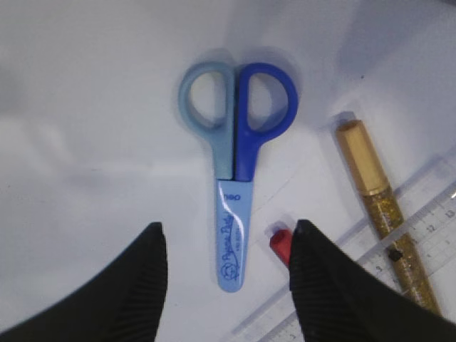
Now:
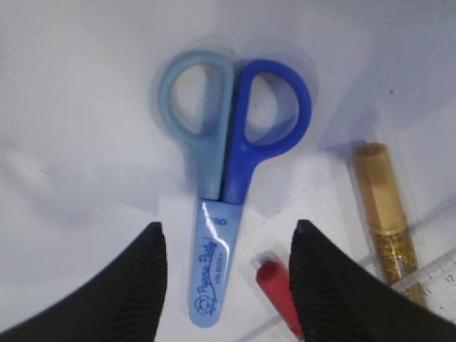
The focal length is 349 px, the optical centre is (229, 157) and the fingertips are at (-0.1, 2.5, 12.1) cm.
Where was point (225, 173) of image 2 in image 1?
[235, 156]
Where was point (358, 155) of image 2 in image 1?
[340, 131]
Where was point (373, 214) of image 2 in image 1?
[358, 178]
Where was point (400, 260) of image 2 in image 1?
[386, 216]
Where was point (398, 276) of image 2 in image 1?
[387, 230]
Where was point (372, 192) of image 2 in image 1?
[354, 160]
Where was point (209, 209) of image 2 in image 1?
[225, 187]
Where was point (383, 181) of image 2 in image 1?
[363, 150]
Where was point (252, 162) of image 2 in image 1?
[256, 145]
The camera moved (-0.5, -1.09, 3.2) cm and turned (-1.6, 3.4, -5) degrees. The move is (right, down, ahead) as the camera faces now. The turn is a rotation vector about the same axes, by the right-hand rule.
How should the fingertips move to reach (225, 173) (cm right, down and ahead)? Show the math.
Match in image 1: (235, 156)
Lens distortion: small
Without the rotation = (235, 156) rotated by (1.6, -3.4, 5) degrees = (215, 146)
Disparity in y = 146 - 173 = -27 px
Pixels from centre = 146 - 157 = -11 px
Depth = (focal length * move down - pixels from centre * move ahead) / disparity = (349 * (-1.09) - (-11) * 3.2) / (-27) = (-380.41 - (-35.2)) / (-27) = -345.21 / (-27) = 12.8 cm
Right of the camera = (x - centre x) * depth / focal length = (225 - 229) * 12.8 / 349 = -0.1 cm
Down from the camera = (y - centre y) * depth / focal length = (173 - 157) * 12.8 / 349 = 0.6 cm
From the fingertips = (right, down, depth) - fingertips = (-0.1, 0.6, 12.8) - (-0.1, 2.5, 12.1) = (0.0, -1.9, 0.7) cm
Would closing now pinch that exact spot? maybe
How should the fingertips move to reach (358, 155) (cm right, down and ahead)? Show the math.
Match in image 1: (340, 131)
Lens distortion: small
Without the rotation = (340, 131) rotated by (1.6, -3.4, 5) degrees = (320, 130)
Disparity in x = 320 - 358 = -38 px
Pixels from centre = 320 - 229 = 91 px
Depth = (focal length * move right - pixels from centre * move ahead) / disparity = (349 * (-0.5) - 91 * 3.2) / (-38) = (-174.5 - 291.2) / (-38) = -465.7 / (-38) = 12.3 cm
Right of the camera = (x - centre x) * depth / focal length = (358 - 229) * 12.3 / 349 = 4.5 cm
Down from the camera = (y - centre y) * depth / focal length = (155 - 157) * 12.3 / 349 = -0.1 cm
From the fingertips = (right, down, depth) - fingertips = (4.5, -0.1, 12.3) - (-0.1, 2.5, 12.1) = (4.6, -2.6, 0.2) cm
Would closing now pinch that exact spot? no
